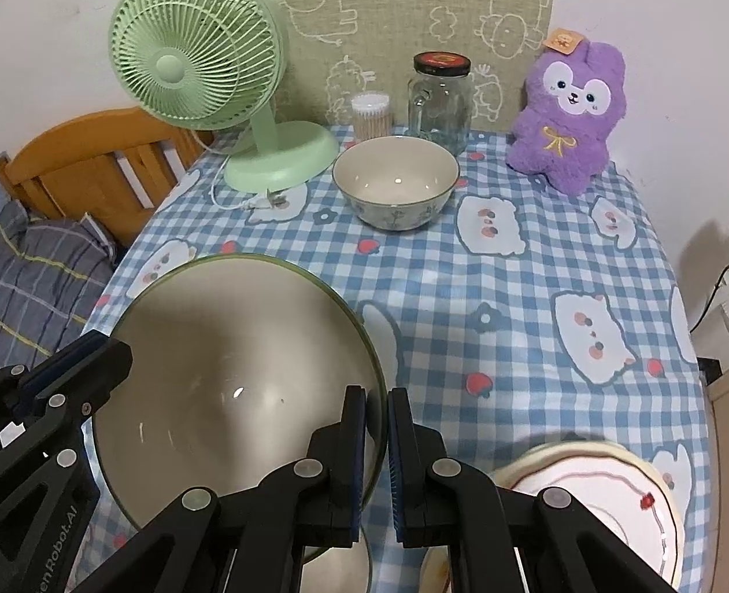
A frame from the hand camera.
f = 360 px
When the smaller floral bowl at x=396, y=183 and the plain pale bowl at x=336, y=576 are compared by distance to the camera, the closer is the plain pale bowl.
The desk at x=538, y=281 sits 13.0 inches from the camera.
Measured from the camera, the closer of the point at x=659, y=446 and the point at x=401, y=187 is the point at x=659, y=446.
From the look of it, the point at x=438, y=364 is 11.4 inches from the camera.
The camera sees the point at x=280, y=107 at a depth of 20.7 inches.
